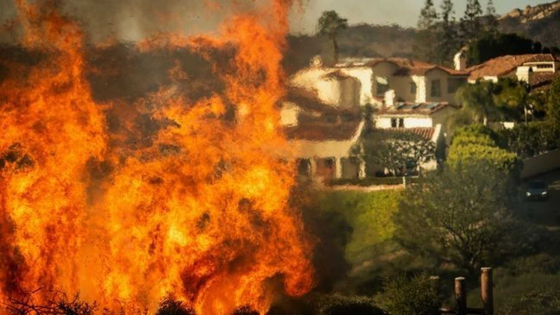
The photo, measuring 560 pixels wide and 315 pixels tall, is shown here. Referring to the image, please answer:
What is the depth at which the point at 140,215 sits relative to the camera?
30.0 m

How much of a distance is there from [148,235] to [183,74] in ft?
50.1

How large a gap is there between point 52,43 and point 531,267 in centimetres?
2469

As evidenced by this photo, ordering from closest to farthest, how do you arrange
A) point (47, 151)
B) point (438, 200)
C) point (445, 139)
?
point (47, 151), point (438, 200), point (445, 139)

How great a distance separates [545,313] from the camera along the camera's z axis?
34219 millimetres

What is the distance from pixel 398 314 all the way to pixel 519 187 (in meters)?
28.6

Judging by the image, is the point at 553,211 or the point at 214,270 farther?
the point at 553,211

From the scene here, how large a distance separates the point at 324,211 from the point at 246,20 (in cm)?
1665

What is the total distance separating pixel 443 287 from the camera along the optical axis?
141 ft

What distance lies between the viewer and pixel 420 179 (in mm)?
54219

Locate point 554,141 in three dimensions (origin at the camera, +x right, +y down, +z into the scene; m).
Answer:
(18.75, -1.13, 67.50)

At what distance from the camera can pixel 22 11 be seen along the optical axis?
30.3m

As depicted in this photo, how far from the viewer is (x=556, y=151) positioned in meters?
64.9

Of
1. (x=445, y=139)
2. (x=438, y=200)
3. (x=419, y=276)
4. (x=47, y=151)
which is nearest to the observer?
(x=47, y=151)

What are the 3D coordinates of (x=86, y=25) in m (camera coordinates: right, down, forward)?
(-6.15, -4.20, 31.30)

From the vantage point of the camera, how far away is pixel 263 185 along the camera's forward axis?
111 feet

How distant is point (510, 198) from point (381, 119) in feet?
57.2

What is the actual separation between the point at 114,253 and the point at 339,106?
1106 inches

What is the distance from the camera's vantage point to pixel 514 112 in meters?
75.8

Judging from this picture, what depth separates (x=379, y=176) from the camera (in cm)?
6131

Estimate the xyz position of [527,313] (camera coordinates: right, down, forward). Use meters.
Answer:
(8.72, 5.48, 34.72)

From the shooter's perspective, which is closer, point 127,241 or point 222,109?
point 127,241
